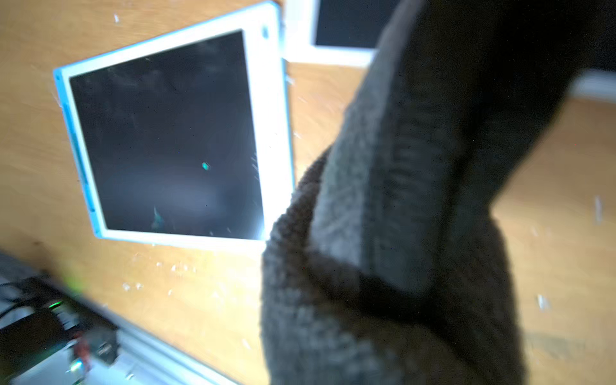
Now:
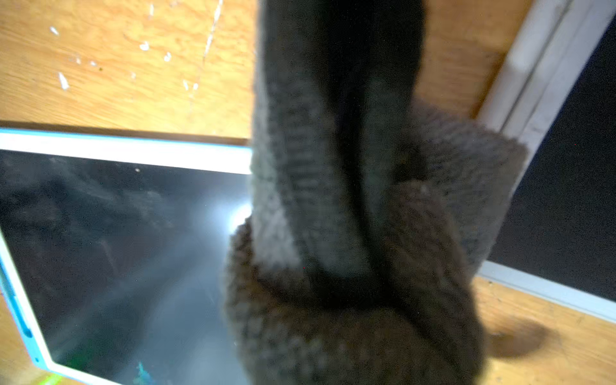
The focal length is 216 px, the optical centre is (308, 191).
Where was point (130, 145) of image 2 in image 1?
[146, 41]
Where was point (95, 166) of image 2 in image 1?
[130, 61]
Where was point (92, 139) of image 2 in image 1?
[129, 45]
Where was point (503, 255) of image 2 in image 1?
[329, 43]
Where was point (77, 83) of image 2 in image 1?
[122, 15]
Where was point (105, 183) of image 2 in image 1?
[134, 71]
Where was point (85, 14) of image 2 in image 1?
out of view
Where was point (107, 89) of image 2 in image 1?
[136, 13]
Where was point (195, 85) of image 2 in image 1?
out of view
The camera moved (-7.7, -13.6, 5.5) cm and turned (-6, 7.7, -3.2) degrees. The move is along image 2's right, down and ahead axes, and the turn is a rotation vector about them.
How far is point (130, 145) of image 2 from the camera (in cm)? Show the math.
Same point in image 1: (146, 41)
Lens distortion: small, but non-square pixels can throw off triangulation
Depth by eye: about 10.9 cm
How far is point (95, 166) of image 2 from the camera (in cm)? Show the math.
Same point in image 1: (130, 61)
Lens distortion: small, but non-square pixels can throw off triangulation
Depth by eye: about 11.7 cm
